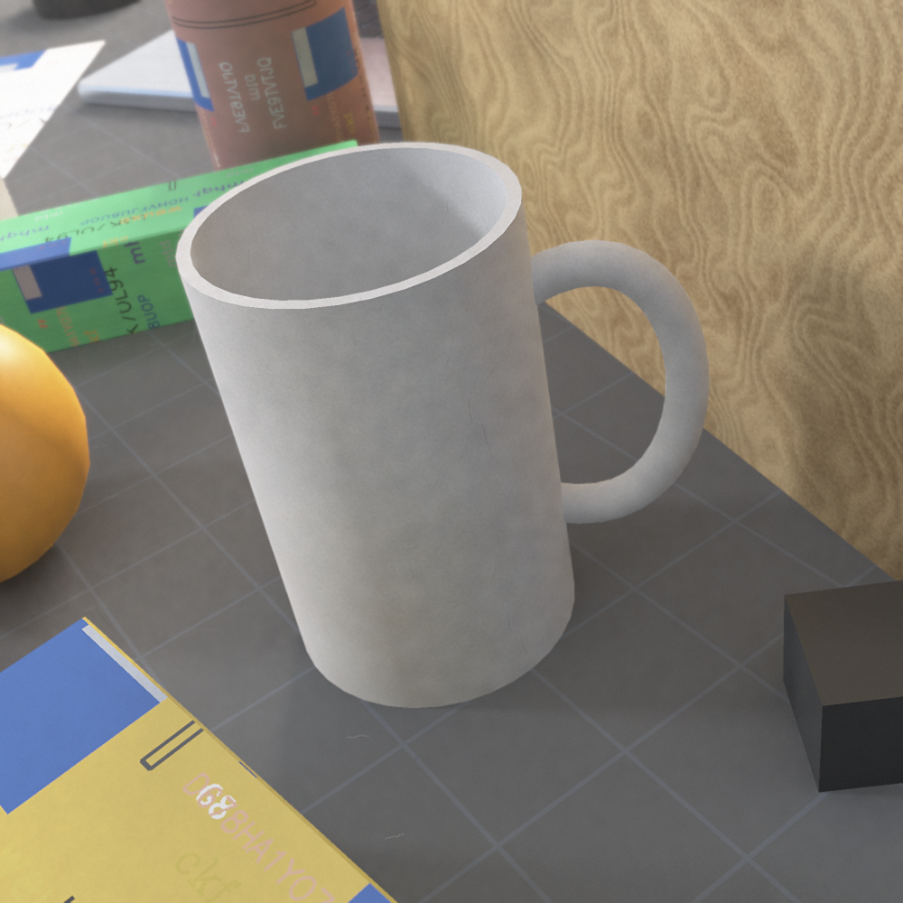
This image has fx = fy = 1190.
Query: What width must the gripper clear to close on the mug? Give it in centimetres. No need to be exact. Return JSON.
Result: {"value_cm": 10}
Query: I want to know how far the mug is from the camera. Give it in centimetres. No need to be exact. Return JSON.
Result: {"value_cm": 23}
